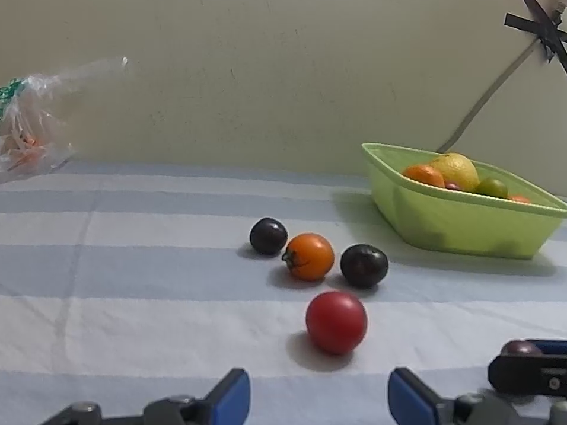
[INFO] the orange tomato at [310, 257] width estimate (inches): 1.2
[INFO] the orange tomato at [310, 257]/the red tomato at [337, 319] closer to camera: red tomato
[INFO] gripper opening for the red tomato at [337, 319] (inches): 1.1
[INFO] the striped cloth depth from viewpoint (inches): 9.0
